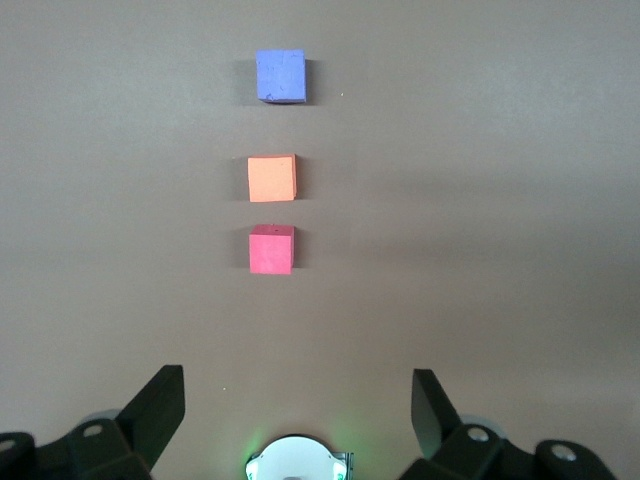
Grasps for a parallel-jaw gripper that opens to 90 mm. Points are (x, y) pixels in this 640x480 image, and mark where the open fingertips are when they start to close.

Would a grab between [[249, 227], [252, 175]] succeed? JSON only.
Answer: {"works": false, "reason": "finger_hits_object"}

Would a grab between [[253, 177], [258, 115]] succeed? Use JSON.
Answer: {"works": false, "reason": "finger_hits_object"}

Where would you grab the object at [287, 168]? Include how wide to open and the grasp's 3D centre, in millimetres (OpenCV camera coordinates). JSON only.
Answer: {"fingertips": [[245, 177], [302, 177]], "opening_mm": 81, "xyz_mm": [-71, -95, 553]}

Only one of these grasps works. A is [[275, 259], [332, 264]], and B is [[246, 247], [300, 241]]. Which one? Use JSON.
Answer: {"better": "B", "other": "finger_hits_object"}

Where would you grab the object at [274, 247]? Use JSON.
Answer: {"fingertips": [[246, 247], [300, 248]]}

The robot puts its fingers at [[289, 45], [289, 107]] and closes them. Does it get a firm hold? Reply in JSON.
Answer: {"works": true}

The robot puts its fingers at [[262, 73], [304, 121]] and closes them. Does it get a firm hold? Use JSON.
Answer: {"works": false, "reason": "finger_hits_object"}

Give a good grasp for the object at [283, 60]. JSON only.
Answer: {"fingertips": [[253, 79], [313, 78]]}

